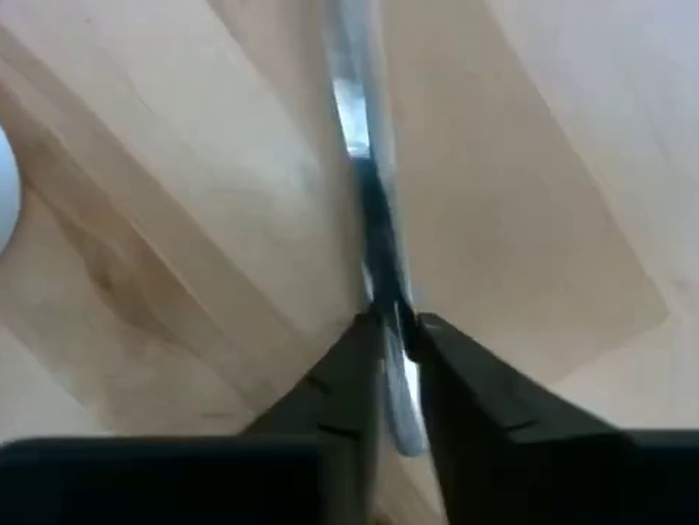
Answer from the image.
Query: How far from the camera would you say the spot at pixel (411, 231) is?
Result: The camera sees the spot at pixel (411, 231) at a depth of 98 mm.
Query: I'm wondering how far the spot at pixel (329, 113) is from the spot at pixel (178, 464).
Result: Straight-line distance, the spot at pixel (178, 464) to the spot at pixel (329, 113): 70 mm.
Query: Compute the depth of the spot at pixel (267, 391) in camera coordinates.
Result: Relative to the camera, the spot at pixel (267, 391) sits at a depth of 109 mm.
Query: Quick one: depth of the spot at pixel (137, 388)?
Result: The camera sees the spot at pixel (137, 388) at a depth of 111 mm.
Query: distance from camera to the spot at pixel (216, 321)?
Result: The spot at pixel (216, 321) has a depth from the camera of 104 mm.
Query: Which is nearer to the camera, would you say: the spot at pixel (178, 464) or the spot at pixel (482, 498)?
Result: Of the spot at pixel (178, 464) and the spot at pixel (482, 498), the lower depth value goes to the spot at pixel (178, 464).
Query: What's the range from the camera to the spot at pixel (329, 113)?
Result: The spot at pixel (329, 113) has a depth from the camera of 90 mm.
